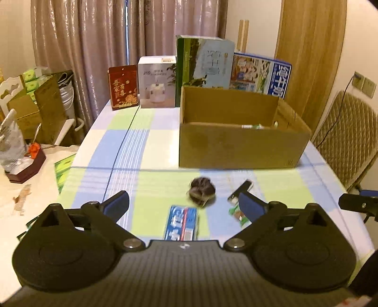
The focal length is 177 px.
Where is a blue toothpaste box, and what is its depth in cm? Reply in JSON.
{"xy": [181, 223], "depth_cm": 28.8}
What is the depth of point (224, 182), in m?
0.407
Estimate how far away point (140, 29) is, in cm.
114.7
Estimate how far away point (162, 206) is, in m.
0.351
